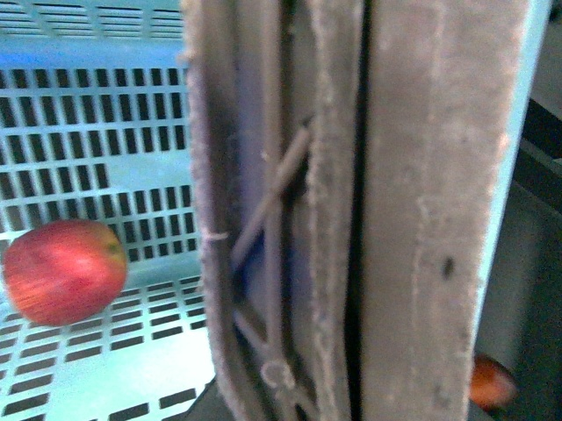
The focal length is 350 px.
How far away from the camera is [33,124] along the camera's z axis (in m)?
0.249

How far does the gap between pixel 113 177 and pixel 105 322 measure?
113 millimetres

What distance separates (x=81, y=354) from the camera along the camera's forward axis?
0.237m

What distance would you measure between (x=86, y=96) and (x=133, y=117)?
1.37 inches

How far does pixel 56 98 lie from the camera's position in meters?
0.250

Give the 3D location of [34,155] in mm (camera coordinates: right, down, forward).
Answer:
(-181, -44, 255)

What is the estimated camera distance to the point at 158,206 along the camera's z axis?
302 mm

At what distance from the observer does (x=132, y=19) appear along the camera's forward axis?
197 mm

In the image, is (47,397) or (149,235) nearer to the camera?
(47,397)

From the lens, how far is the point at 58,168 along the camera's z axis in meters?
0.264

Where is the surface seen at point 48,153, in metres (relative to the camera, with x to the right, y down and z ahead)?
(-0.173, -0.045, 0.259)

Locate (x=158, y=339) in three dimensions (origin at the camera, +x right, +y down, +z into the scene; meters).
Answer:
(-0.089, 0.091, 0.254)

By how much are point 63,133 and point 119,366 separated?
173 millimetres

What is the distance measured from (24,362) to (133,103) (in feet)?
0.648

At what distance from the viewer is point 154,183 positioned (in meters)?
0.295

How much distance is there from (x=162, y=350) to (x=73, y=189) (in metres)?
0.142

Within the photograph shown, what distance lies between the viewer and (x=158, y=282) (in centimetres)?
31.0

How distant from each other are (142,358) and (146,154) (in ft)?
0.511

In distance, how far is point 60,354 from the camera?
23.6cm
